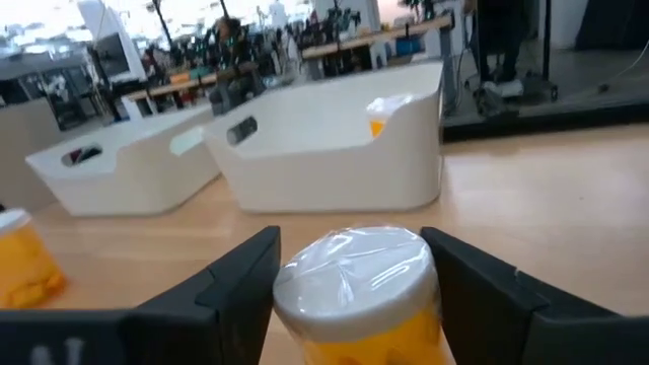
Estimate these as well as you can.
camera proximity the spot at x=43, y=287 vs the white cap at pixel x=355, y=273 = The white cap at pixel x=355, y=273.
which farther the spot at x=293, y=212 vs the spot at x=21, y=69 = The spot at x=21, y=69.
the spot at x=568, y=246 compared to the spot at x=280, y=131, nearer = The spot at x=568, y=246.
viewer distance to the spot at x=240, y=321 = 7 cm.
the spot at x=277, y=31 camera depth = 355 cm.
